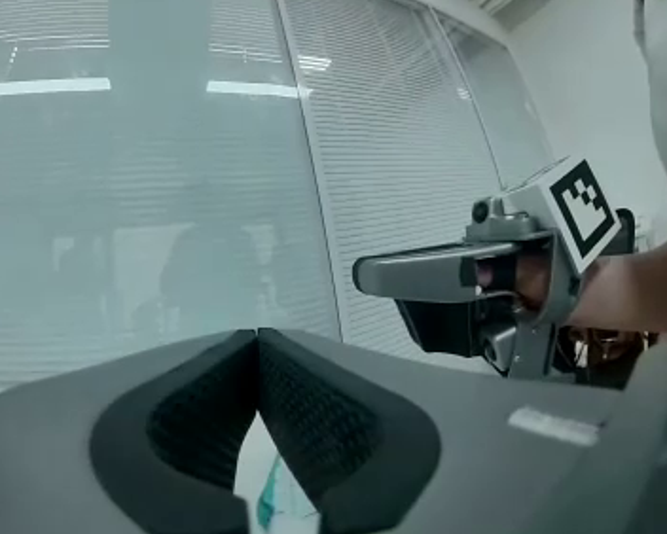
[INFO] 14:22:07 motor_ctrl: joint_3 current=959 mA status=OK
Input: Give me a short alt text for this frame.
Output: Wrist-camera view past dark gripper jaws toward a hand-worn grey device, with glass panels and blinds behind.
Input: Check if the spot at (315, 144) is closer to camera than the spot at (216, 237). Write 1 for yes and 0 for no.
Output: 0
Input: Any idea how far the glazed wall located at (127, 180) is from the spot at (216, 237) in centimetres? Roughly is fine.
Output: 27
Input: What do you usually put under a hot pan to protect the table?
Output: A trivet
Input: How far off is the spot at (251, 27) from whoever took this picture in centimetres? Roughly is fine.
Output: 71
Input: Identify the one closer to the camera: the glazed wall located at (127, 180) or the spot at (476, 328).
Output: spot at (476, 328)
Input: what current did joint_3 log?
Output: Joint_3 logged a current of 959 mA.
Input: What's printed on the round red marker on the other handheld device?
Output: The marker isn't round or red; it's a square black-and-white pattern on a white block.
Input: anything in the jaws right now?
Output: The jaw tips are together, and I can't see anything clearly held between them.
